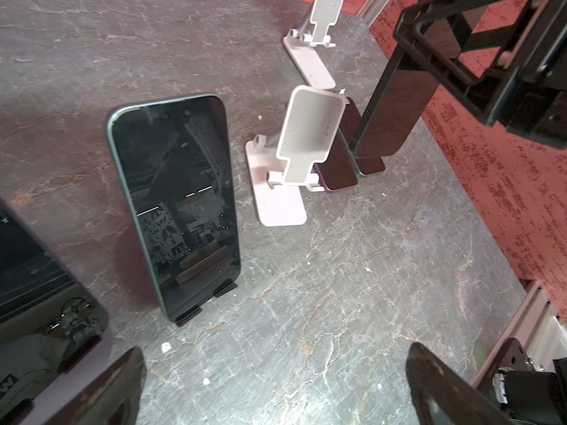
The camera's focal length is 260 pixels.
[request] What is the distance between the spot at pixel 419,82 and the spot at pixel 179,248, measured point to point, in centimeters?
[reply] That's roughly 20.2 centimeters.
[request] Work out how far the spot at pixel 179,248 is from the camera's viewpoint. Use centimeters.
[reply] Roughly 17.5 centimeters from the viewpoint.
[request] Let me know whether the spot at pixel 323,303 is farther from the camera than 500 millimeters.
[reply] No.
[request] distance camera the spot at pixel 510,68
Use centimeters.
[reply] About 11.3 centimeters.
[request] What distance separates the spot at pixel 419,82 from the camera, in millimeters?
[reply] Close to 192 millimeters.
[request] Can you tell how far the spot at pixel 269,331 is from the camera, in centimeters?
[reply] Approximately 26.4 centimeters.
